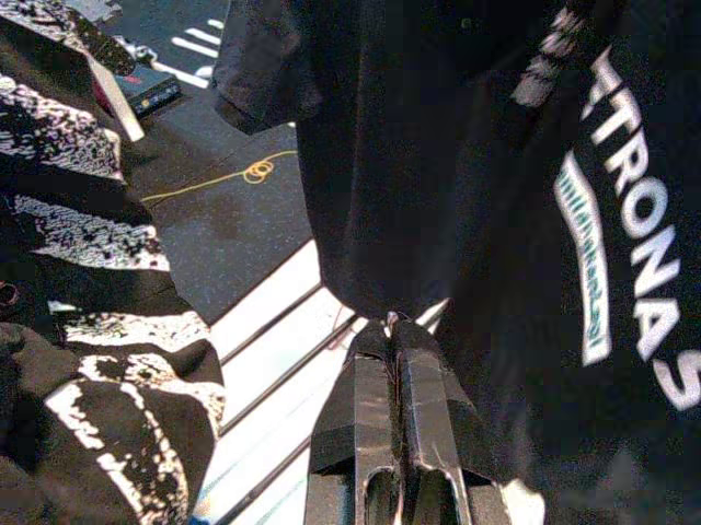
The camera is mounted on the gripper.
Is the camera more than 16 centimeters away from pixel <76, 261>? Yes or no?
Yes
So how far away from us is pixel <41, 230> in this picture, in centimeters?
24.8
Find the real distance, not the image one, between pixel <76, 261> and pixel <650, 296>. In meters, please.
0.327
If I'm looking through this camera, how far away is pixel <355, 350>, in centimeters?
8.8
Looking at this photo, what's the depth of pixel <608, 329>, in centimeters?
26.7
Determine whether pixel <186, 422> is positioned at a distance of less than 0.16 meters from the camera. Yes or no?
No
